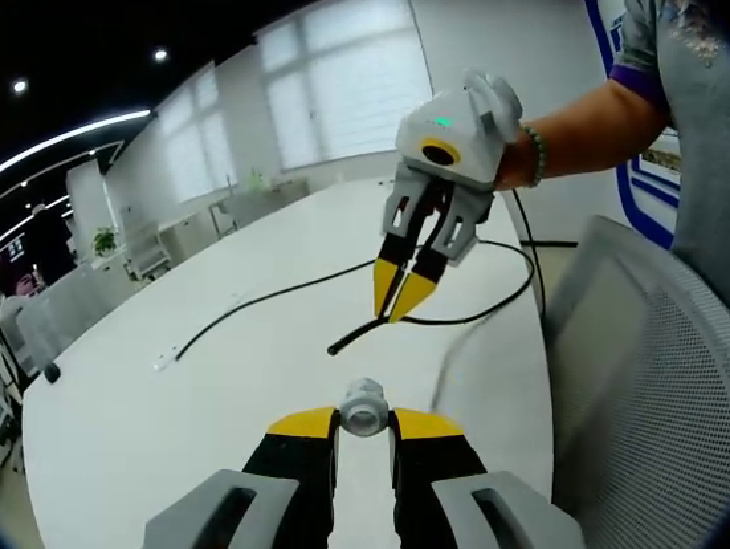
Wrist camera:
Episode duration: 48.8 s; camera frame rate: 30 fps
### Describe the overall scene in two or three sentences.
In a bright office-like room, a person wearing a beaded bracelet operates a gripper with yellow-tipped jaws over a white table. That gripper is at a dark cable, while a second gripper in the foreground holds a small pale fitting. Windows, a plant and office furniture are visible in the background.

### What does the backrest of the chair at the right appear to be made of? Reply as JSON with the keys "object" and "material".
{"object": "chair backrest", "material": "mesh"}

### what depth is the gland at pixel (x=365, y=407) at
about 0.1 m

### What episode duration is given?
The episode duration is 48.8 s.

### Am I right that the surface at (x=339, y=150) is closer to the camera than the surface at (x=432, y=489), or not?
no

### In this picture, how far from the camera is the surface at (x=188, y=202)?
about 3.8 m

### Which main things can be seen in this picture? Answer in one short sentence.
There are two grippers, a black cable, a small pale fitting, a white table, a mesh chair, windows, a plant and a person's arm.

